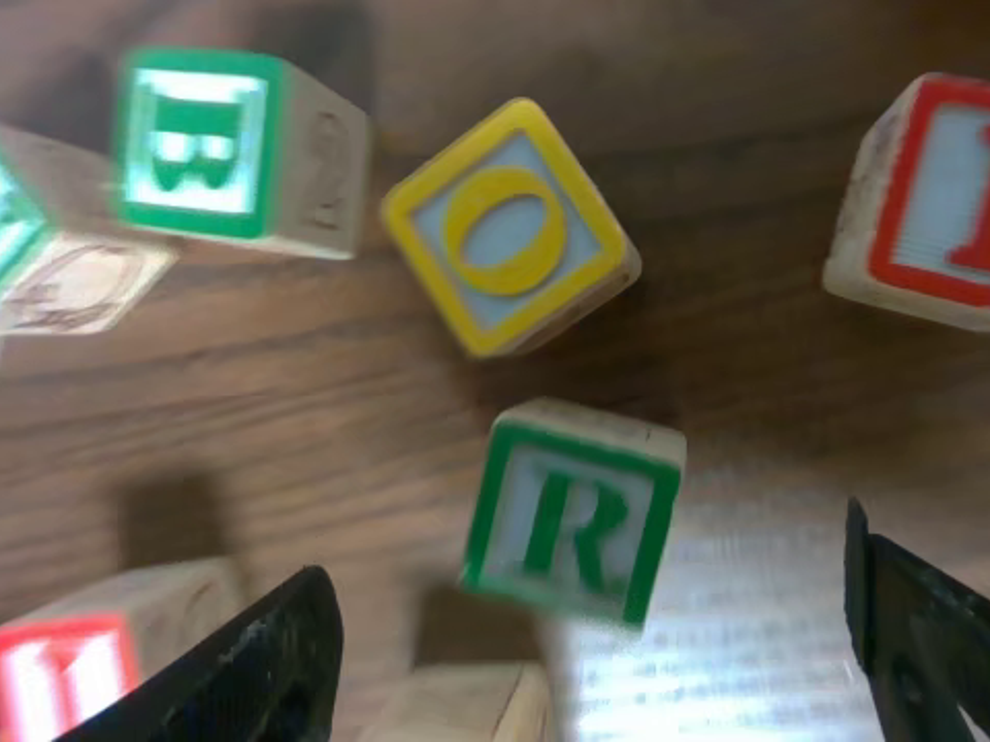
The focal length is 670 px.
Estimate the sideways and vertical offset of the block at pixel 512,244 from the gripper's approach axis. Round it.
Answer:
Move 1 centimeter to the left and 5 centimeters up.
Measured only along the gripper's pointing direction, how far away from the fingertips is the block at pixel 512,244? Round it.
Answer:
Something like 3 centimeters.
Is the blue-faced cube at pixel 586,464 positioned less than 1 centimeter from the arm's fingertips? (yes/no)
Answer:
no
